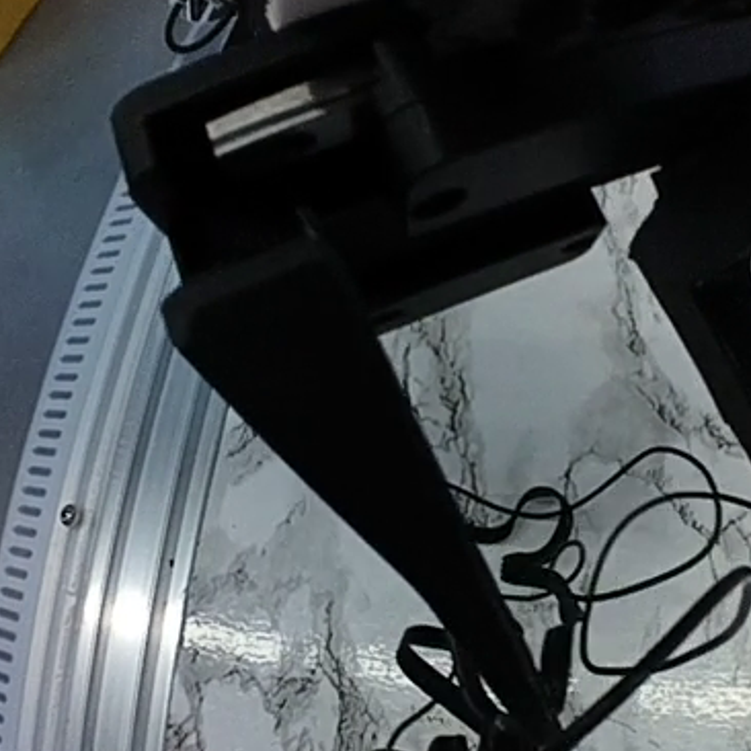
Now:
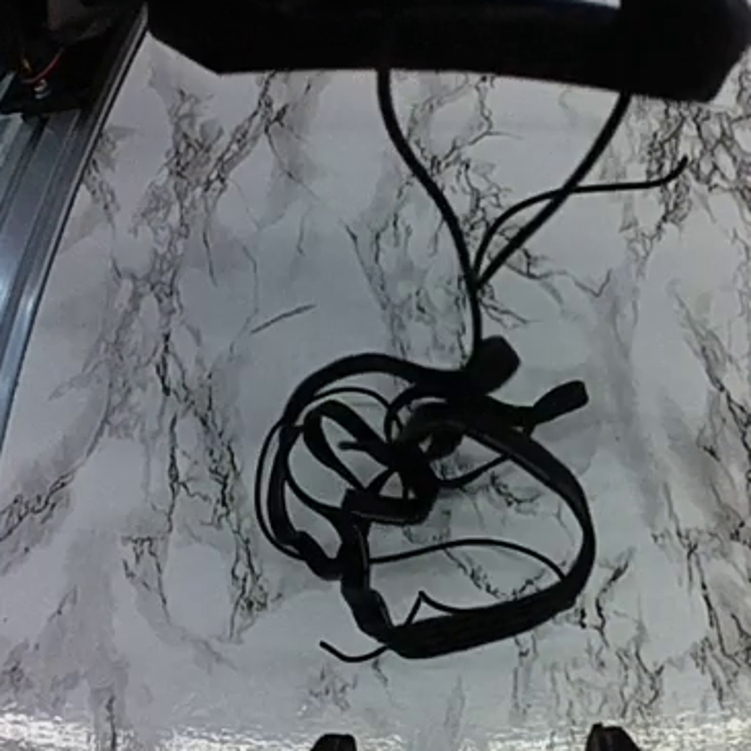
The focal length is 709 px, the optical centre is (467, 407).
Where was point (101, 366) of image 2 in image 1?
hidden
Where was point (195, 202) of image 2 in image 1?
hidden
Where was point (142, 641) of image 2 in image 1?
[365, 551]
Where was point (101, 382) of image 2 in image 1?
hidden
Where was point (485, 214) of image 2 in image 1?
hidden
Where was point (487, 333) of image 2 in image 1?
hidden
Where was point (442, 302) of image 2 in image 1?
hidden
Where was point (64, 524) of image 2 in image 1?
hidden
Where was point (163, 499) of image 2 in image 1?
hidden
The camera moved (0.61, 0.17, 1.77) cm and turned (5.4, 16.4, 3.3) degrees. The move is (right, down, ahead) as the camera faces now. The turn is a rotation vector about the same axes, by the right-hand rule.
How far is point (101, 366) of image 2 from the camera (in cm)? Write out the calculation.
Same point in image 1: hidden, so can't triangulate
Depth ≈ 27.2 cm
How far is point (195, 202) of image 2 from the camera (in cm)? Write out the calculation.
Same point in image 1: hidden, so can't triangulate
Depth ≈ 31.5 cm
